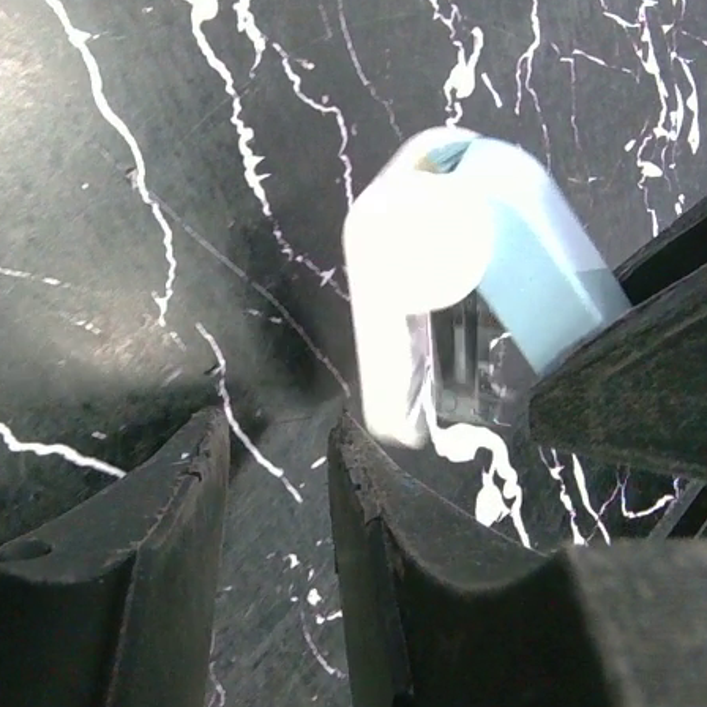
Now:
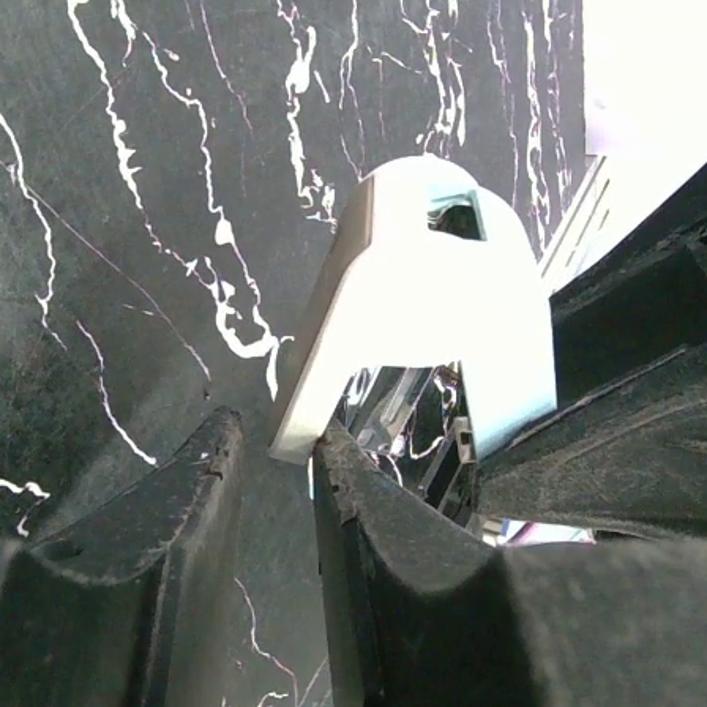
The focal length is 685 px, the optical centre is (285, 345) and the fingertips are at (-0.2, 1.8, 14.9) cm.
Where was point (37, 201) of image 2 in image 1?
[157, 205]
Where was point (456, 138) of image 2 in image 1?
[687, 144]
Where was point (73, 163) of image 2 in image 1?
[195, 170]
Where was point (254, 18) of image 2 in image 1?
[404, 22]
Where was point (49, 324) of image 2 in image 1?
[167, 323]
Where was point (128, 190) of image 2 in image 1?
[255, 196]
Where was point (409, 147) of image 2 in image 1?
[615, 155]
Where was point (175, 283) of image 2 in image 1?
[308, 291]
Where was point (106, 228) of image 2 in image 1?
[230, 233]
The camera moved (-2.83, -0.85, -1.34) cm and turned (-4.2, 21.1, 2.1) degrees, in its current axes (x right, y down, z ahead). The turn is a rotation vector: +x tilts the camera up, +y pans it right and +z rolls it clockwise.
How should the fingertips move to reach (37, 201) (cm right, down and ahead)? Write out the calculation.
In image 1: (157, 205)
Lens distortion: small
Without the rotation = (157, 205) rotated by (4.2, -21.1, -2.1) degrees = (-151, 135)
Parallax in x = -151 - 37 = -188 px
Pixels from centre = -151 - 285 = -436 px
Depth = (focal length * move right - pixels from centre * move ahead) / parallax = (685 * (-2.83) - (-436) * (-1.34)) / (-188) = (-1938.55 - 584.24) / (-188) = -2522.79 / (-188) = 13.4 cm
Right of the camera = (x - centre x) * depth / focal length = (37 - 285) * 13.4 / 685 = -4.9 cm
Down from the camera = (y - centre y) * depth / focal length = (201 - 345) * 13.4 / 685 = -2.8 cm
Offset = (right, down, depth) - fingertips = (-4.9, -2.8, 13.4) - (-0.2, 1.8, 14.9) = (-4.7, -4.6, -1.5) cm
Between the fingers? no
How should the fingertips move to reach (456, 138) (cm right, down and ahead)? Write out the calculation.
In image 1: (687, 144)
Lens distortion: small
Without the rotation = (687, 144) rotated by (4.2, -21.1, -2.1) degrees = (395, 108)
Parallax in x = 395 - 456 = -61 px
Pixels from centre = 395 - 285 = 110 px
Depth = (focal length * move right - pixels from centre * move ahead) / parallax = (685 * (-2.83) - 110 * (-1.34)) / (-61) = (-1938.55 - (-147.4)) / (-61) = -1791.15 / (-61) = 29.4 cm
Right of the camera = (x - centre x) * depth / focal length = (456 - 285) * 29.4 / 685 = 7.3 cm
Down from the camera = (y - centre y) * depth / focal length = (138 - 345) * 29.4 / 685 = -8.9 cm
Offset = (right, down, depth) - fingertips = (7.3, -8.9, 29.4) - (-0.2, 1.8, 14.9) = (7.5, -10.7, 14.5) cm
Between the fingers? no
